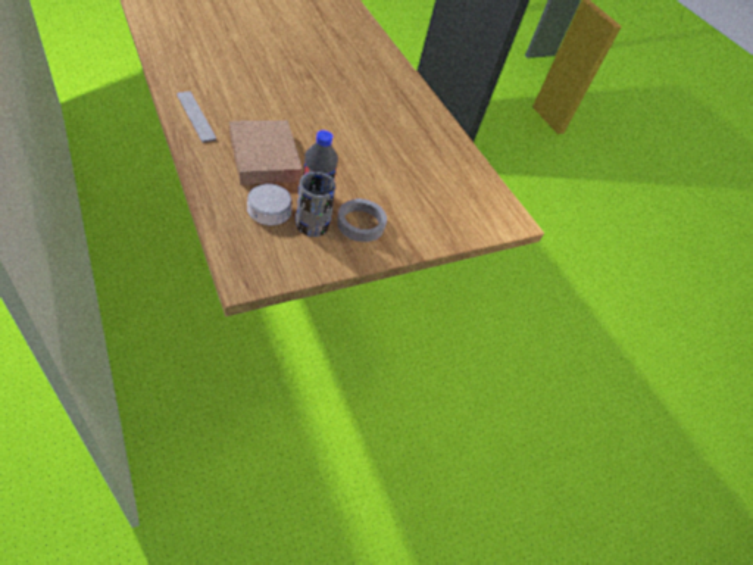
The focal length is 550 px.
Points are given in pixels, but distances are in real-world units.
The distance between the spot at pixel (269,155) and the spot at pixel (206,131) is 16.9 centimetres.
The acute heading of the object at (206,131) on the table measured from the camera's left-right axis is 61°.
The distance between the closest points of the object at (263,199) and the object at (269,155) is 3.6 centimetres.
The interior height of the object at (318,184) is 9.9 centimetres.
